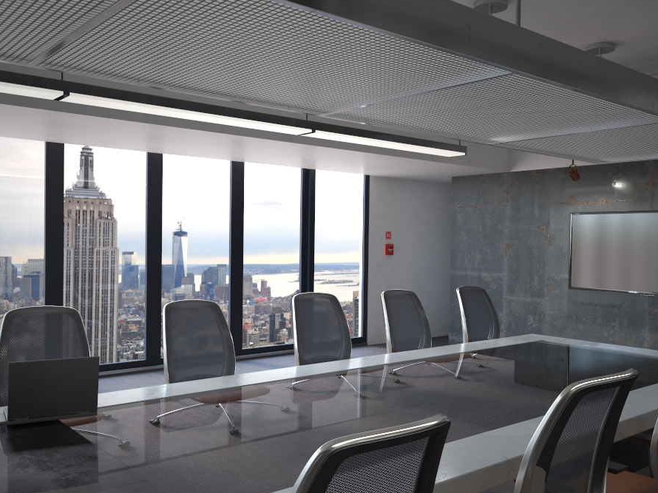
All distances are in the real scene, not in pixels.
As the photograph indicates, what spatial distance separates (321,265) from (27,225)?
3991mm

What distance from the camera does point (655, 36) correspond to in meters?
5.69

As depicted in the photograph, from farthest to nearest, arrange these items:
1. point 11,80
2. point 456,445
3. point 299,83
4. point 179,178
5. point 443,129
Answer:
point 179,178
point 443,129
point 11,80
point 299,83
point 456,445

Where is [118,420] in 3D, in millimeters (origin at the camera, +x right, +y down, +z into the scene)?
(-929, 771, 2869)

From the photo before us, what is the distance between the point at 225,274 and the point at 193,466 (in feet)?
20.1

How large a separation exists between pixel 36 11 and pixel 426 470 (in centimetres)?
191

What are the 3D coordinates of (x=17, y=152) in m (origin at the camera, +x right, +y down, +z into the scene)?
(-3.22, -0.97, 6.73)

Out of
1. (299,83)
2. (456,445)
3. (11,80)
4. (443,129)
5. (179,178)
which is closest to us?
(456,445)

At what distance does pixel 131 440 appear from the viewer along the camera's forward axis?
259 centimetres

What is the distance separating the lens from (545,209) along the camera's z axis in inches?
338

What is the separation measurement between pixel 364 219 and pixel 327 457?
338 inches

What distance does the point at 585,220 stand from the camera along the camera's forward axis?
26.3ft

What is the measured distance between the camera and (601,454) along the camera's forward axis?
7.39 feet

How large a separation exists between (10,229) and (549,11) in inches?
216

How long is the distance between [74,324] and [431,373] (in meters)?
2.13

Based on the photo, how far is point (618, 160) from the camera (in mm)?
5833

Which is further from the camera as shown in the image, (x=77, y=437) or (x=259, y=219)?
(x=259, y=219)

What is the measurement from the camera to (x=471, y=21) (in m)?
2.62

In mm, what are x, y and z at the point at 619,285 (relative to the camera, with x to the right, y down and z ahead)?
(3388, 457, 7697)

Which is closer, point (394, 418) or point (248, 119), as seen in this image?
point (394, 418)

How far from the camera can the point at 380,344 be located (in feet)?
32.6

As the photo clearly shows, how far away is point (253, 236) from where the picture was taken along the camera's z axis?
8.64 m

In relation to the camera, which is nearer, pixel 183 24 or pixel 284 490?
pixel 284 490
